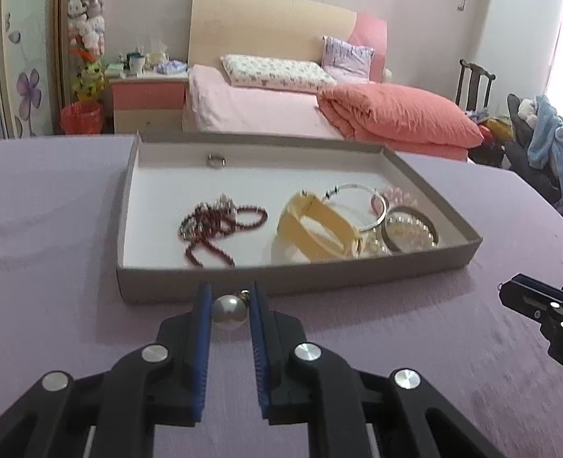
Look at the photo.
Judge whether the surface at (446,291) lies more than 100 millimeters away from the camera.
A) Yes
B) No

A

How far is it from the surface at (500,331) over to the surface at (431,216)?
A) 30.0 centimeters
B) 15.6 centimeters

B

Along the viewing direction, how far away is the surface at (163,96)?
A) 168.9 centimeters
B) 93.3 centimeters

A

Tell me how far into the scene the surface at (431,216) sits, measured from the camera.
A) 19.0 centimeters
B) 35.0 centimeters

B

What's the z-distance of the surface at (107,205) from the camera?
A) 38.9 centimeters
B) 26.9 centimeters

B

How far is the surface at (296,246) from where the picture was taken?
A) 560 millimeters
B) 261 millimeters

B

